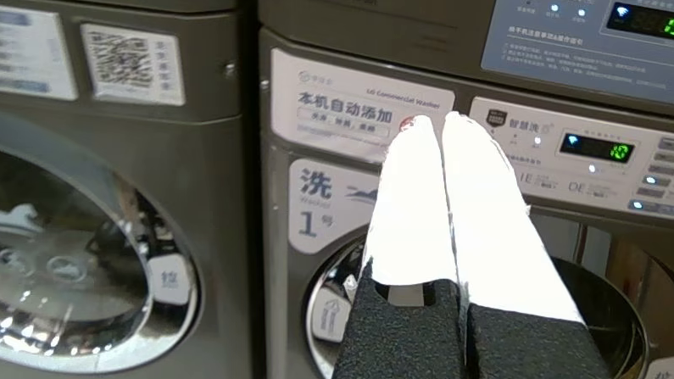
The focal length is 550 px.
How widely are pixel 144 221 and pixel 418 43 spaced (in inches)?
18.33

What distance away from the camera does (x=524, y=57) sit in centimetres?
48.3

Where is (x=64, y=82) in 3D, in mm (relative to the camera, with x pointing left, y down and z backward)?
(301, -120, -638)

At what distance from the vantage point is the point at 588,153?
0.53 m

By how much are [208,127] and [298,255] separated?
20.1 cm

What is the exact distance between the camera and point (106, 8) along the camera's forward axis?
57.5 cm

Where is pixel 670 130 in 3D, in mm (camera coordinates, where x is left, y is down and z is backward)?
(-321, -56, -497)

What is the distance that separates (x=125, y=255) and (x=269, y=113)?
0.36m

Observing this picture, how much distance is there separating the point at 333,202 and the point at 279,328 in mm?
300

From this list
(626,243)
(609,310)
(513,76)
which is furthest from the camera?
(609,310)

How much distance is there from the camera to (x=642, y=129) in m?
0.50

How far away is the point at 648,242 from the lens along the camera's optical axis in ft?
1.95

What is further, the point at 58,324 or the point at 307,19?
the point at 58,324

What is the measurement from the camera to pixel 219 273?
33.07 inches

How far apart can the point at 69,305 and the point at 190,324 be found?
0.20m

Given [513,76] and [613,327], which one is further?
[613,327]

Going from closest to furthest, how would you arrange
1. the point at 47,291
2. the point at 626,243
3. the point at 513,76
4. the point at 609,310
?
1. the point at 513,76
2. the point at 626,243
3. the point at 609,310
4. the point at 47,291

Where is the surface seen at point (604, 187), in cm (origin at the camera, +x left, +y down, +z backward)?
(-28.1, -0.1, -55.3)

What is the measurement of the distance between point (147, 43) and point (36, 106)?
0.558 ft

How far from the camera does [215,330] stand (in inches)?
36.56

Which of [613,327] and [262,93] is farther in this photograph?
[613,327]

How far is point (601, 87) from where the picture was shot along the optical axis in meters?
0.48

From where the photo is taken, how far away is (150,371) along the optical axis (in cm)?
100.8
